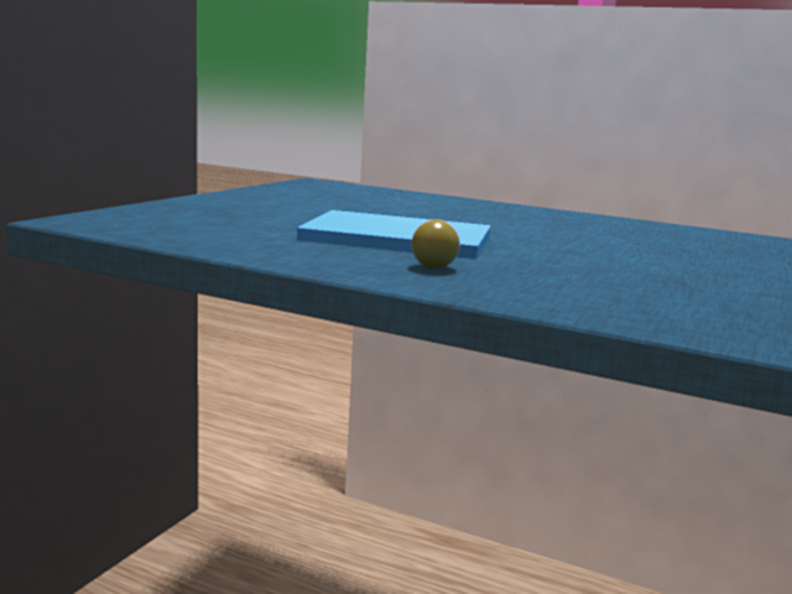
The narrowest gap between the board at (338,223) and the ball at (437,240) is 1.4 inches.
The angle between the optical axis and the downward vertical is 75 deg.
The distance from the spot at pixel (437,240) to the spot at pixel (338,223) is 6.3 inches.
